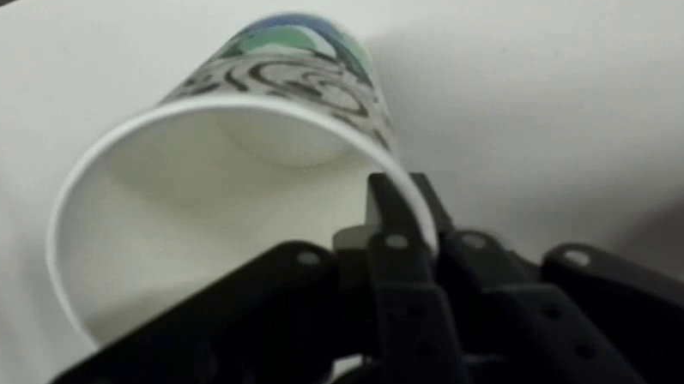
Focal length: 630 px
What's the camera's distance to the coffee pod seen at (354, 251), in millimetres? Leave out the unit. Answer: not in frame
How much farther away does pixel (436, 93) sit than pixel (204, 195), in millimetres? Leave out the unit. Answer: 77
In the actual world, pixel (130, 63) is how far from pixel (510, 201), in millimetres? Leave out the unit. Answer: 192
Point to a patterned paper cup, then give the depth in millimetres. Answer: (289, 73), 148 millimeters
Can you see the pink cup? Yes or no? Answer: no
